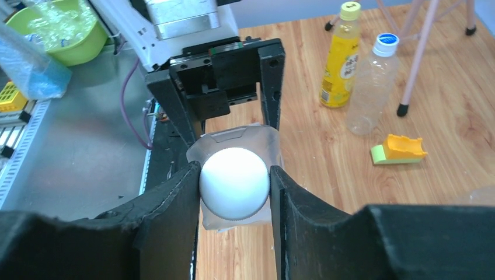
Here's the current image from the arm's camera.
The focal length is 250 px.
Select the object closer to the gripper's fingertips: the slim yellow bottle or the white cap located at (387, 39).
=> the white cap
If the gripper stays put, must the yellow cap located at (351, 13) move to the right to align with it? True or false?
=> false
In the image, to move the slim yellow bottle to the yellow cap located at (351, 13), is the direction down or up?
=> up
